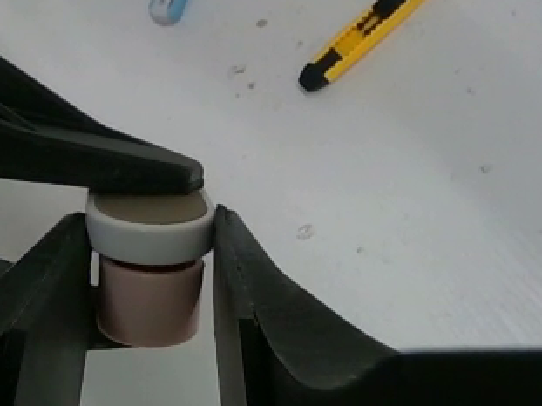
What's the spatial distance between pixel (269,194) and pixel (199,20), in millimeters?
104 millimeters

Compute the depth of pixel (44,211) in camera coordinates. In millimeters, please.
389 millimeters

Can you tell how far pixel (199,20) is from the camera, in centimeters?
36 centimeters

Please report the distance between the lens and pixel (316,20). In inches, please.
13 inches

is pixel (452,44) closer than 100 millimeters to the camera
No

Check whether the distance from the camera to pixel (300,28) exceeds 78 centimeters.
No

